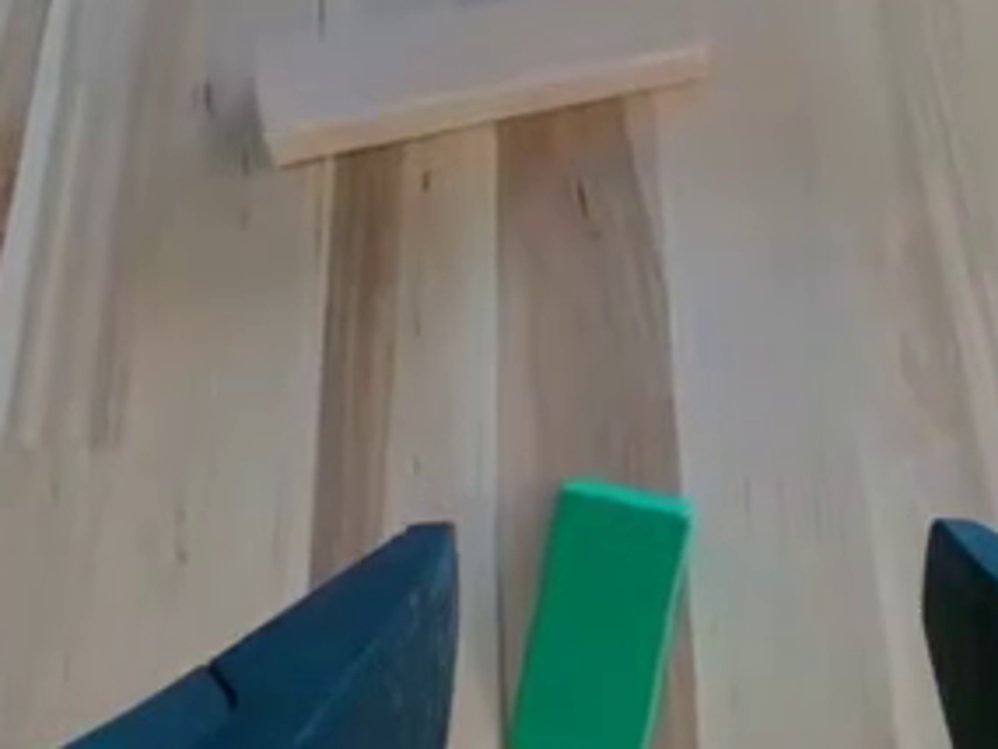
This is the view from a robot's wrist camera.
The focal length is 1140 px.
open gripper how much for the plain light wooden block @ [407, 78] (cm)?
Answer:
about 3.4 cm
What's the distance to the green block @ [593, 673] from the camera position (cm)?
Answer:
about 24.9 cm
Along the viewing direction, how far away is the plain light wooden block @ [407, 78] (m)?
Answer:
about 0.307 m
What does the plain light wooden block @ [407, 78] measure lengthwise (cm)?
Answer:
about 12.0 cm
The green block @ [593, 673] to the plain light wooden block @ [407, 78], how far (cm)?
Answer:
about 16.4 cm
